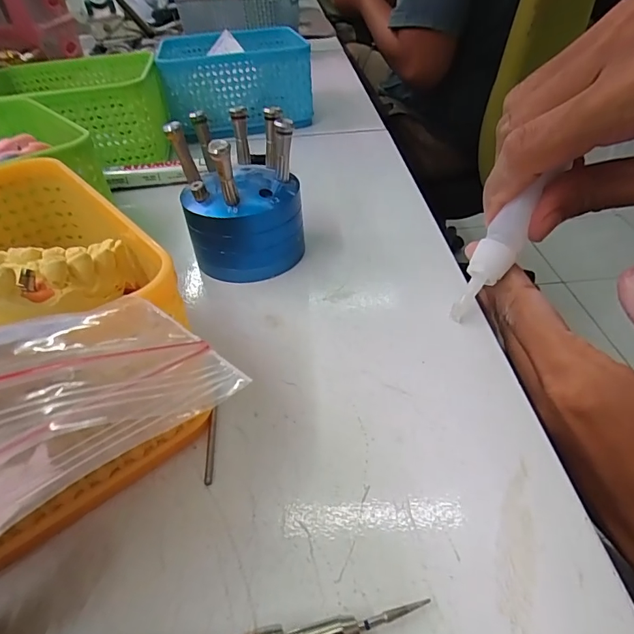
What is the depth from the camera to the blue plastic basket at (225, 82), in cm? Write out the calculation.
Edges: (160, 80), (312, 81)
Actual size parallel to the image plane ~ 14.5 cm
Apparent size = sqrt((312 - 160)**2 + (81 - 80)**2) = 152 px
Focal length ~ 440 px
Depth = focal length * actual size / apparent size = 440 * 14.5 / 152 = 42.0 cm
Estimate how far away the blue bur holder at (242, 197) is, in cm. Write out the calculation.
Edges: (233, 107), (270, 278)
Actual size parallel to the image plane ~ 8.7 cm
Apparent size = sqrt((270 - 233)**2 + (278 - 107)**2) = 175 px
Depth = focal length * actual size / apparent size = 440 * 8.7 / 175 = 21.9 cm
